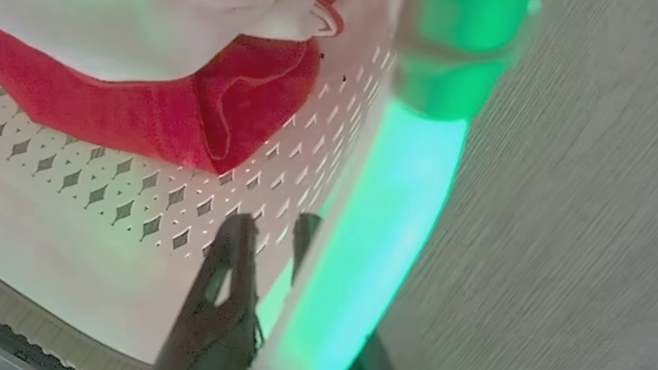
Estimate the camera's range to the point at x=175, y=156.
18.5 centimeters, roughly.
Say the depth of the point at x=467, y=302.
It's roughly 43.6 centimeters from the lens.
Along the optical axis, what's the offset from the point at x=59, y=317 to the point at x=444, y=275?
Close to 26.2 centimeters.
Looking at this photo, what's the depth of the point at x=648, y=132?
Looks like 39.1 centimeters.
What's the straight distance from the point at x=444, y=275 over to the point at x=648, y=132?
Close to 16.4 centimeters.
